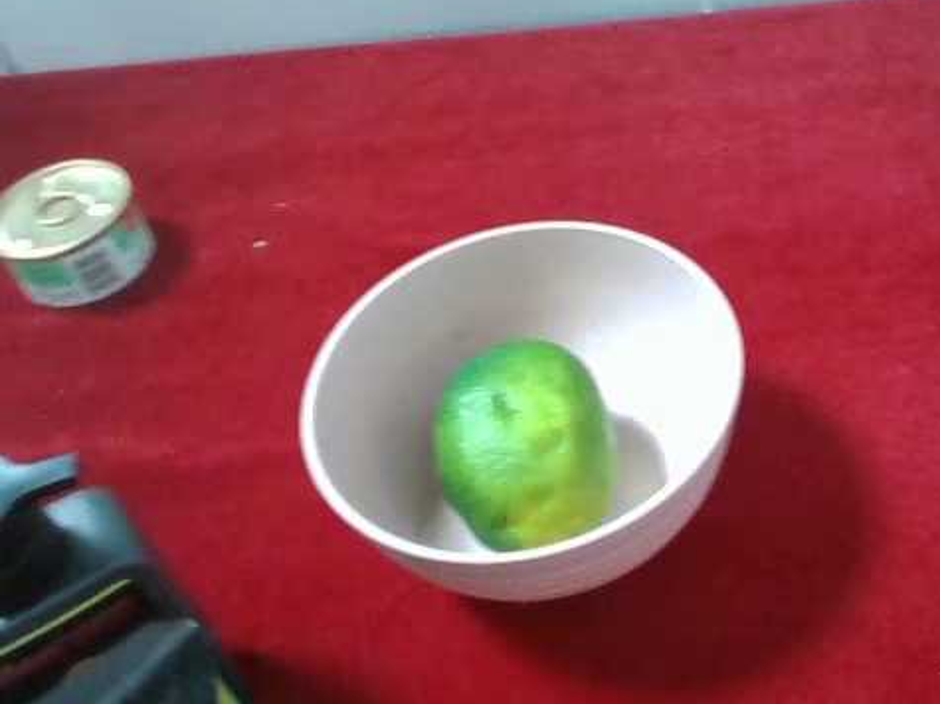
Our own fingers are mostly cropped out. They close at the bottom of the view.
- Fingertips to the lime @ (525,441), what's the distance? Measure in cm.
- 28.8 cm
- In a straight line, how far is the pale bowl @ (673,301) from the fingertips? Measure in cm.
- 32.9 cm
